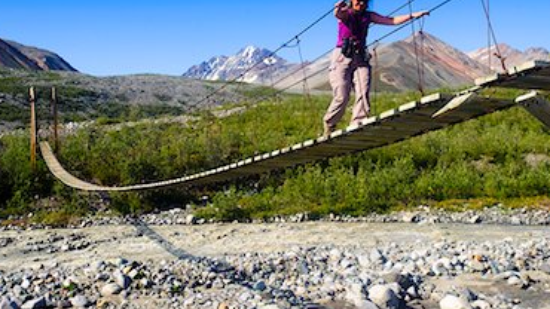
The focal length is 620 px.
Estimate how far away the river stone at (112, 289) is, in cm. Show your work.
Opposite edges: (100, 290), (122, 288)
Physical span ≈ 24.2 cm
Span in pixels = sqrt((122 - 100)^2 + (290 - 288)^2) = 22 px
Distance from the camera = focal length * physical span / span in pixels = 620 * 24.2 / 22 = 682.0 cm
